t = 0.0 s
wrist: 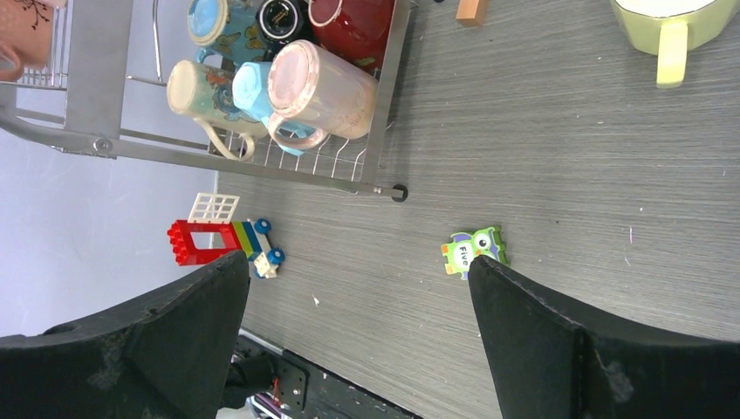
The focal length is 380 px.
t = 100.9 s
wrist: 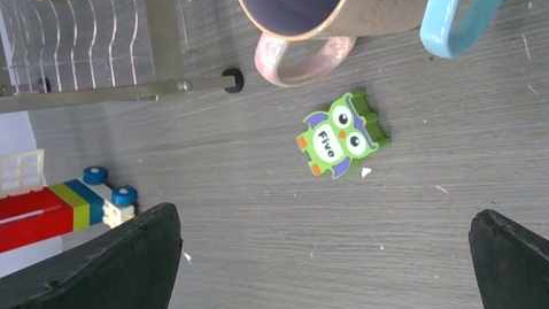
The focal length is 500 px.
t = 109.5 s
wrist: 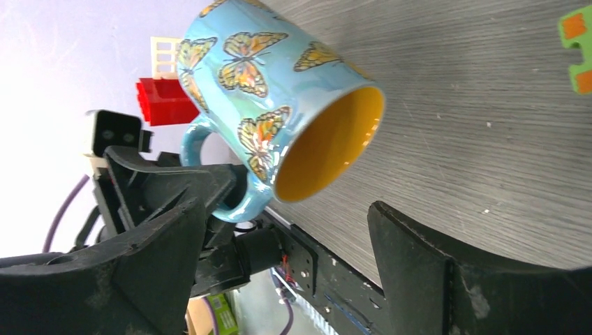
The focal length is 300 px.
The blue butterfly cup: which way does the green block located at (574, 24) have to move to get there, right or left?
left
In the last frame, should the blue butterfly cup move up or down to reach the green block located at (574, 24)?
up
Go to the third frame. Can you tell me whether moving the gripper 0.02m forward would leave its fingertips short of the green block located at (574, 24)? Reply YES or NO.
YES
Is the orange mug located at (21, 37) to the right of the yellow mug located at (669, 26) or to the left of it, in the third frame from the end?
left
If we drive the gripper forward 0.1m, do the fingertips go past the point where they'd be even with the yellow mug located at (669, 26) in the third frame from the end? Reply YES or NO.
NO
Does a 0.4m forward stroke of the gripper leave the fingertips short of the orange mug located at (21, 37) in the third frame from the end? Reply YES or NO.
NO
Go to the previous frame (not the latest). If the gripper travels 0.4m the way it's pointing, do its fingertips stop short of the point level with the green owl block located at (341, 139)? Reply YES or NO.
NO
